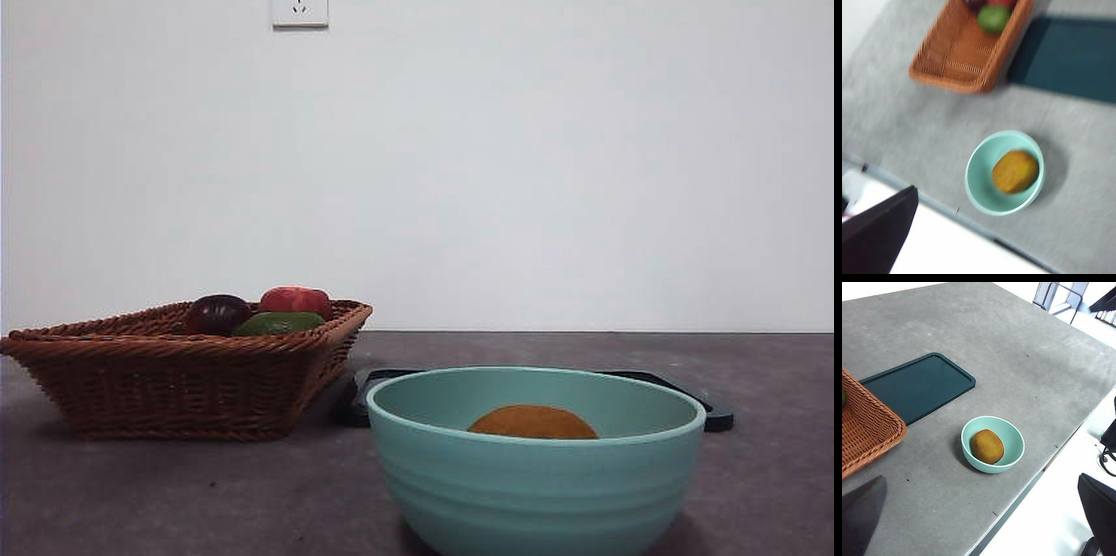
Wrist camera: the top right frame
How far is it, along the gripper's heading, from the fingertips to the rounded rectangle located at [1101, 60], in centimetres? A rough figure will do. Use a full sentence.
The axial distance from the jaws to the rounded rectangle located at [1101, 60] is 35 centimetres.
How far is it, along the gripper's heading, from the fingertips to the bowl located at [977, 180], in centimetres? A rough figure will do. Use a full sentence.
The axial distance from the jaws to the bowl located at [977, 180] is 25 centimetres.
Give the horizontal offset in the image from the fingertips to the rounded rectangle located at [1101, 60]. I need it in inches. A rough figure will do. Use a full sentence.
With respect to the gripper tips, the lateral displacement of the rounded rectangle located at [1101, 60] is 5 inches right.
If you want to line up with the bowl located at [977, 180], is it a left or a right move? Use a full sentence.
Relative to my fingers, the bowl located at [977, 180] is on my left.
